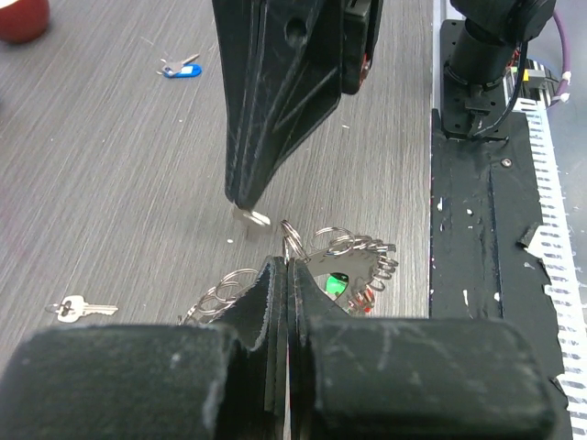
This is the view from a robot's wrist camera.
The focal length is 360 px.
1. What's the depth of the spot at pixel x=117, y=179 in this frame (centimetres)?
about 38.6 centimetres
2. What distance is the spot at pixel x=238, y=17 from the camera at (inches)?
about 5.3 inches
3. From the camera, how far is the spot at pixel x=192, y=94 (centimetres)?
about 44.1 centimetres
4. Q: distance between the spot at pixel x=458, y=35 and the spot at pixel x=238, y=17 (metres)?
about 0.431 metres
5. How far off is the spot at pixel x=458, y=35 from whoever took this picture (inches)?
about 18.1 inches
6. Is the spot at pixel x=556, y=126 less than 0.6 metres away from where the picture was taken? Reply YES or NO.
YES
